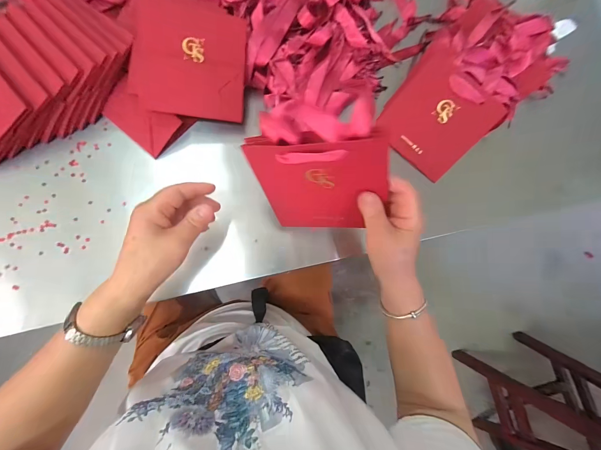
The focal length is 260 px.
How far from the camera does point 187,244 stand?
0.846 feet

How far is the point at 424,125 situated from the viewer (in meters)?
0.413

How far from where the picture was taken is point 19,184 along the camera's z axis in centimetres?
36.1

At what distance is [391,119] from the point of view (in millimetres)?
424

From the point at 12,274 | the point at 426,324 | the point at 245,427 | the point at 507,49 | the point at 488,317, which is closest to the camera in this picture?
the point at 245,427

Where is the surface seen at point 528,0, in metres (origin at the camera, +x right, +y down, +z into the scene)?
(0.460, -0.454, 0.516)

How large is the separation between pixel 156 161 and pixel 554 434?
1.389 m

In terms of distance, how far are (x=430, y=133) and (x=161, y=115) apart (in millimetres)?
418

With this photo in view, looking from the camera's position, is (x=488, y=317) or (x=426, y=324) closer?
(x=426, y=324)

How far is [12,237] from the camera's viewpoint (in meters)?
0.349

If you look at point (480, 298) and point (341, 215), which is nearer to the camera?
point (341, 215)

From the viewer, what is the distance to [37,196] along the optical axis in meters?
0.361

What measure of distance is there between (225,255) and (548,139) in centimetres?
59.1

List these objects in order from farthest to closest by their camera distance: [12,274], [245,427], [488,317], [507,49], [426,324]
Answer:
[488,317] → [507,49] → [12,274] → [426,324] → [245,427]

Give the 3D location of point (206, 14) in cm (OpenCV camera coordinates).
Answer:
(-14.5, -32.3, 39.3)

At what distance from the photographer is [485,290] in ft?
4.194

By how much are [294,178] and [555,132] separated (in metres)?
0.462

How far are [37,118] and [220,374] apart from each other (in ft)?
1.379

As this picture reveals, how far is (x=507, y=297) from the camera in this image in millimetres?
1205

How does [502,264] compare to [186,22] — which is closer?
[186,22]

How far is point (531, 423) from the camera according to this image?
2.993ft

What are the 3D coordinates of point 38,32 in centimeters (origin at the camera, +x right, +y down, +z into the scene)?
(-36.0, -26.5, 35.2)

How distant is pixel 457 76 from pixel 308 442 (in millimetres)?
491
